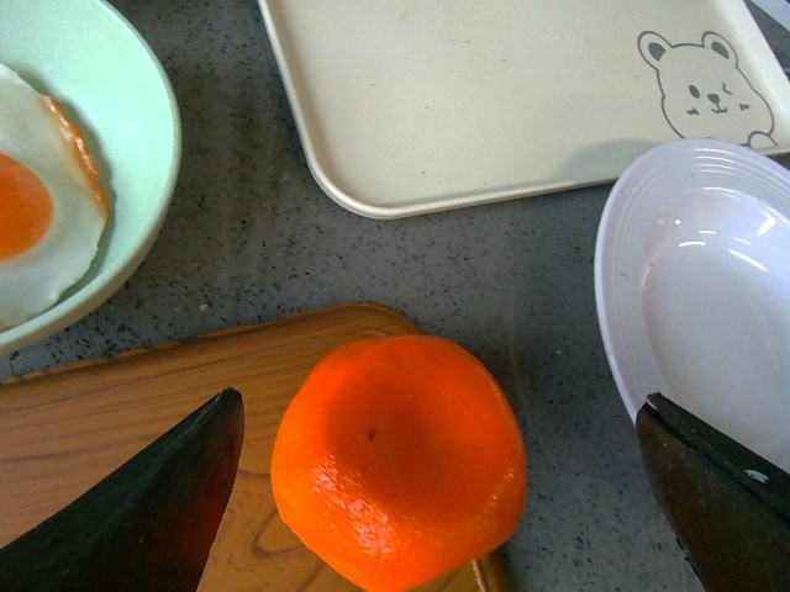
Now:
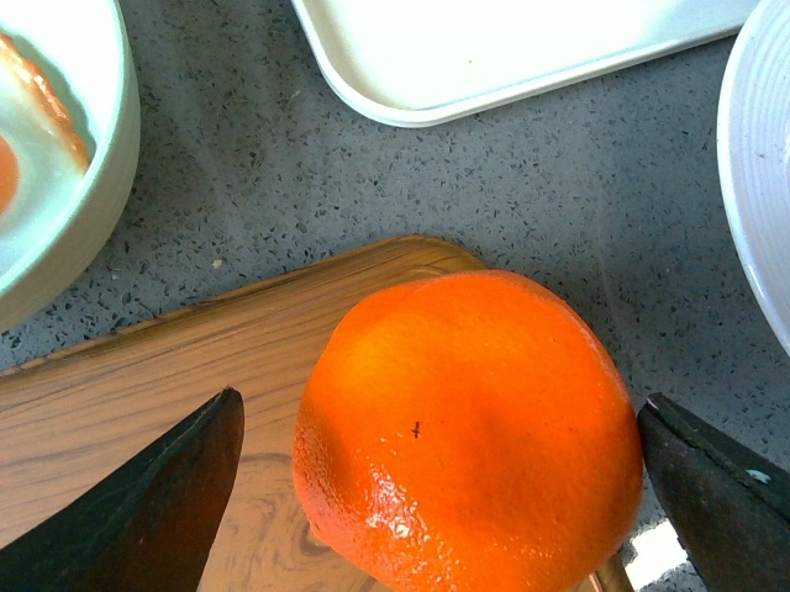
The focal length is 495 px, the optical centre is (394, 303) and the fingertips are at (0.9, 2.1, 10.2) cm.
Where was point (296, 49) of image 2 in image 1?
[289, 143]
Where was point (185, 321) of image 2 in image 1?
[175, 352]
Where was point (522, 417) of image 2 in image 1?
[444, 436]
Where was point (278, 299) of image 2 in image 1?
[254, 342]
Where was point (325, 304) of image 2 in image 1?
[294, 350]
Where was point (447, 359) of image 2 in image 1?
[396, 391]
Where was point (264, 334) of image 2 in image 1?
[241, 370]
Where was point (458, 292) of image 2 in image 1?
[408, 348]
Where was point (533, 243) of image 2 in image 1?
[459, 320]
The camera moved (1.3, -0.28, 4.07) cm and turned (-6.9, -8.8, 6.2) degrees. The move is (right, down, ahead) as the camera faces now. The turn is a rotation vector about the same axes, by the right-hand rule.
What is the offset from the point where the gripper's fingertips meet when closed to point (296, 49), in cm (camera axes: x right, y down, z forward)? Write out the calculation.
In image 1: (289, 143)
Lens distortion: small
Corrected for the turn = (289, 143) rotated by (6.9, 8.8, -6.2) degrees = (343, 88)
Disparity in x = 343 - 296 = 47 px
Pixels from centre = 343 - 394 = -51 px
Depth = (focal length * move right - pixels from centre * move ahead) / disparity = (495 * 1.3 - (-51) * 4.07) / 47 = (643.5 - (-207.57)) / 47 = 851.07 / 47 = 18.1 cm
Right of the camera = (x - centre x) * depth / focal length = (296 - 394) * 18.1 / 495 = -3.6 cm
Down from the camera = (y - centre y) * depth / focal length = (49 - 303) * 18.1 / 495 = -9.3 cm
From the fingertips = (right, down, depth) - fingertips = (-3.6, -9.3, 18.1) - (0.9, 2.1, 10.2) = (-4.5, -11.4, 7.9) cm
Would closing now pinch that exact spot? no
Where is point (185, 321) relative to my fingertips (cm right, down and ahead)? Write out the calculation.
In image 1: (175, 352)
Lens distortion: small
Corrected for the turn = (175, 352) rotated by (6.9, 8.8, -6.2) degrees = (265, 309)
Disparity in x = 265 - 185 = 80 px
Pixels from centre = 265 - 394 = -129 px
Depth = (focal length * move right - pixels from centre * move ahead) / disparity = (495 * 1.3 - (-129) * 4.07) / 80 = (643.5 - (-525.03)) / 80 = 1168.53 / 80 = 14.6 cm
Right of the camera = (x - centre x) * depth / focal length = (185 - 394) * 14.6 / 495 = -6.2 cm
Down from the camera = (y - centre y) * depth / focal length = (321 - 303) * 14.6 / 495 = 0.5 cm
From the fingertips = (right, down, depth) - fingertips = (-6.2, 0.5, 14.6) - (0.9, 2.1, 10.2) = (-7.1, -1.6, 4.4) cm
Would closing now pinch that exact spot? no
